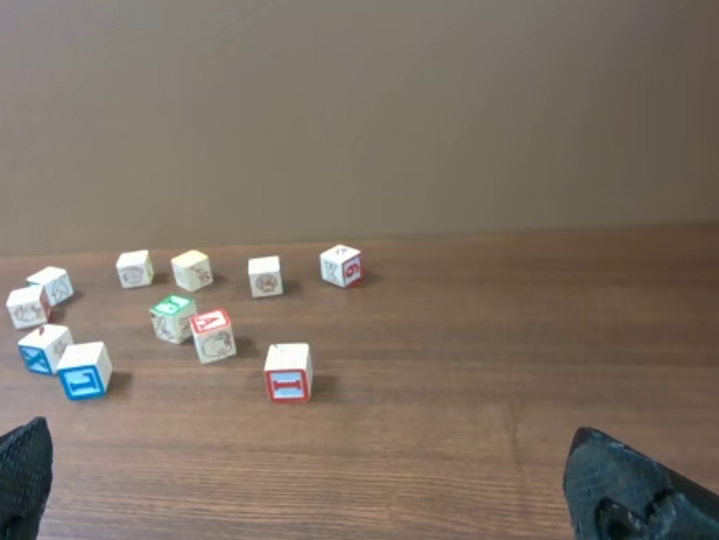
Question: Quick check: is the gripper on the right side of the red-faced cube @ 209,325? Answer yes or no.
Answer: yes

Question: Would the fingertips overshoot the level of the red-faced cube @ 209,325 were the gripper moved 10cm forward along its axis? Answer yes or no.
Answer: no

Question: The green-faced cube @ 173,310 left or right of gripper?
Answer: left

Question: Picture the gripper moving 50cm forward the way it points: would its fingertips end up past the green-faced cube @ 173,310? Answer yes or no.
Answer: yes

